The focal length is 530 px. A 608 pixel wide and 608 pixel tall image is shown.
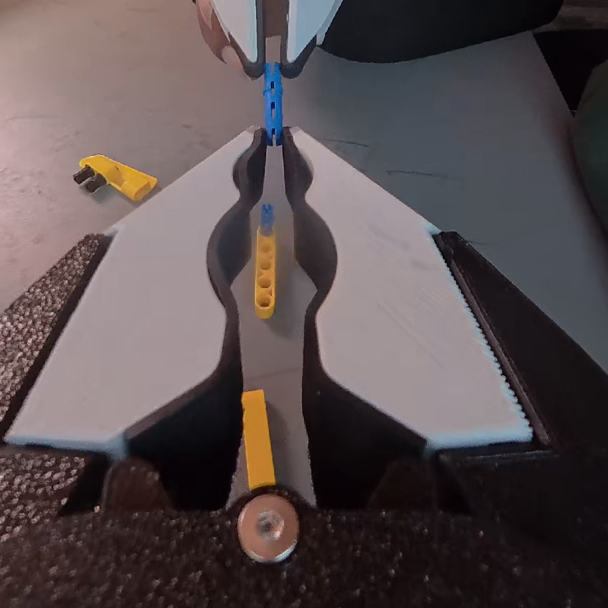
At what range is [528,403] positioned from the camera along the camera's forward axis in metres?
0.074

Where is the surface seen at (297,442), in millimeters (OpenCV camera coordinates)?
(-3, 42, 191)

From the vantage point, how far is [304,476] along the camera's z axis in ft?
0.613

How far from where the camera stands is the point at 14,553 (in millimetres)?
55

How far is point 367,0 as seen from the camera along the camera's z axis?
0.285m

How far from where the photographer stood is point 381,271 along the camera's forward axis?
90 millimetres

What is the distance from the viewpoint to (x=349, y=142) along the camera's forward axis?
0.258 metres

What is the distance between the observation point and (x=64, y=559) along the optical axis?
0.181 feet

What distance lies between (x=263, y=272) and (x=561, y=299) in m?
0.120

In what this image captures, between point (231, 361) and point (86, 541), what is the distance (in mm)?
28

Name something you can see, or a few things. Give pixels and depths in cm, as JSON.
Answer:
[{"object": "silver screw", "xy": [269, 529], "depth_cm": 5.8}]

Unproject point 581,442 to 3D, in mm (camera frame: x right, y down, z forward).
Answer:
(33, 15, 70)

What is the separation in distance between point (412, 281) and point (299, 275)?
0.437 ft

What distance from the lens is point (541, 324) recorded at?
3.28 inches
